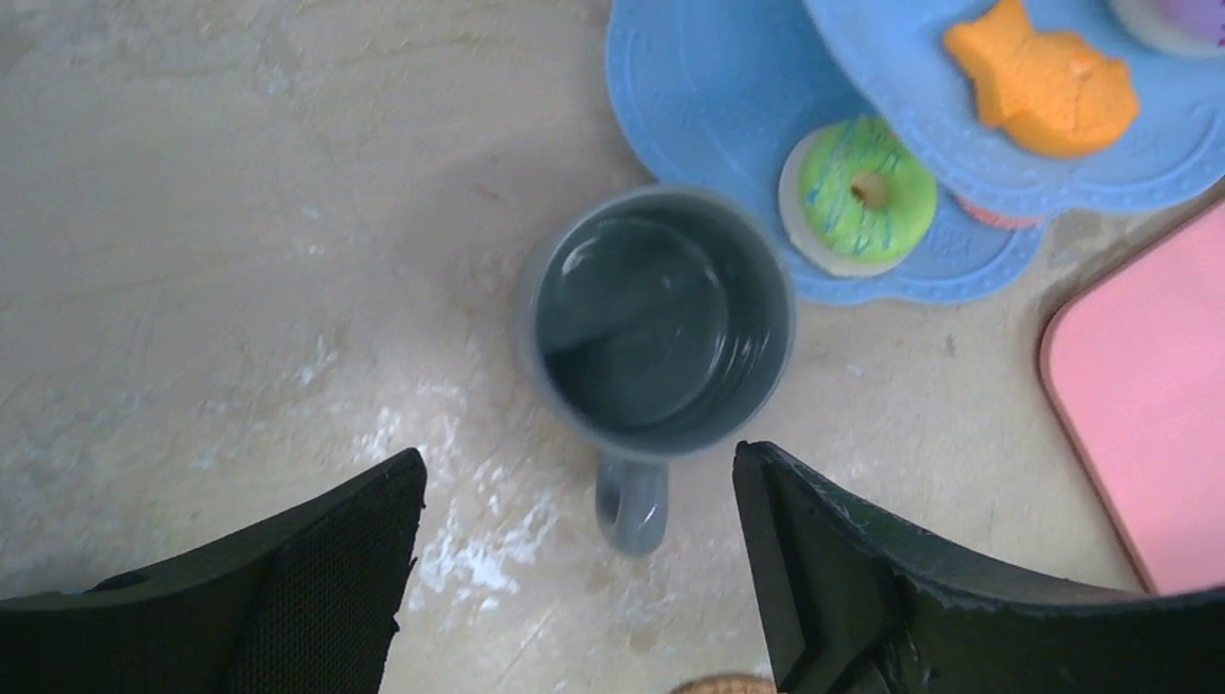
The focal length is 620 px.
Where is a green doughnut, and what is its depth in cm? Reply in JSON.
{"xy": [857, 188], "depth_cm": 25.8}
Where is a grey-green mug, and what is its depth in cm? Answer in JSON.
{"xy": [652, 295], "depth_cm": 28.0}
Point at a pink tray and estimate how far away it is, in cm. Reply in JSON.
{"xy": [1133, 343], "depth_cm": 32.5}
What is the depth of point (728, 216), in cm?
20.8
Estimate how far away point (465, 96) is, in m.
0.269
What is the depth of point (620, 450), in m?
0.202
